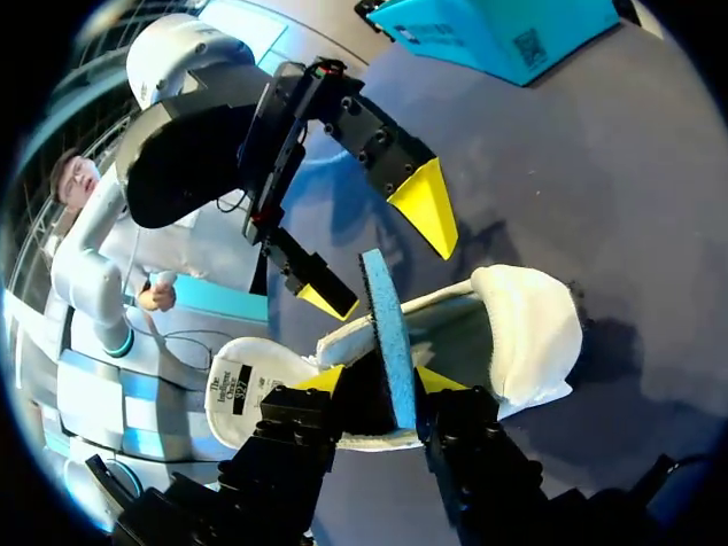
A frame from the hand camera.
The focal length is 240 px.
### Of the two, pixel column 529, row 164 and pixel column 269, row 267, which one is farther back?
Pixel column 269, row 267

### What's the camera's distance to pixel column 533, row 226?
15.5 cm

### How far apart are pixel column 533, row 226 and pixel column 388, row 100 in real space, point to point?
38.0 cm

